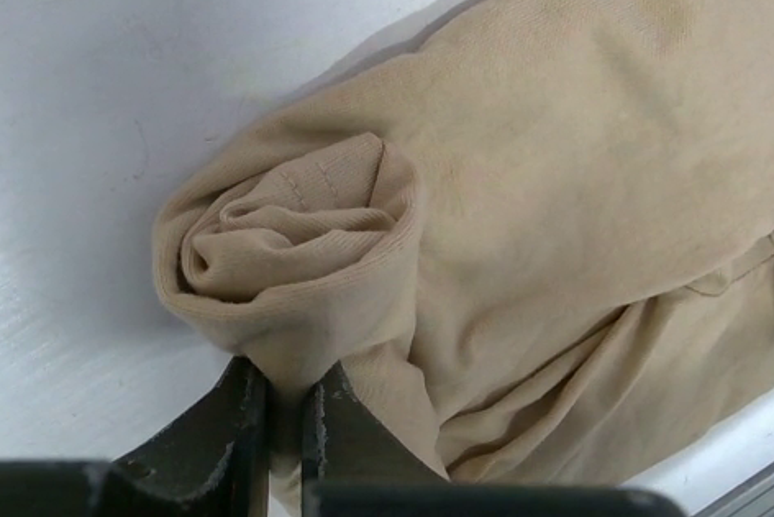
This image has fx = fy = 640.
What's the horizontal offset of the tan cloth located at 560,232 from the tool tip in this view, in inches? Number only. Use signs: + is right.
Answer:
2.7
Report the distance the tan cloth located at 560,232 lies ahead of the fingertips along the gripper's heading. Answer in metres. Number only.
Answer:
0.039
